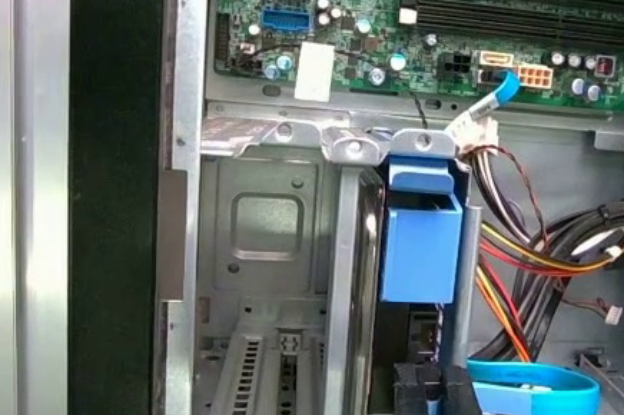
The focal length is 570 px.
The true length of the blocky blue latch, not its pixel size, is 4.1 centimeters.
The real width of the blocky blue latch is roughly 2.1 centimeters.
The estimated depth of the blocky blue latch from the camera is 15.7 centimeters.
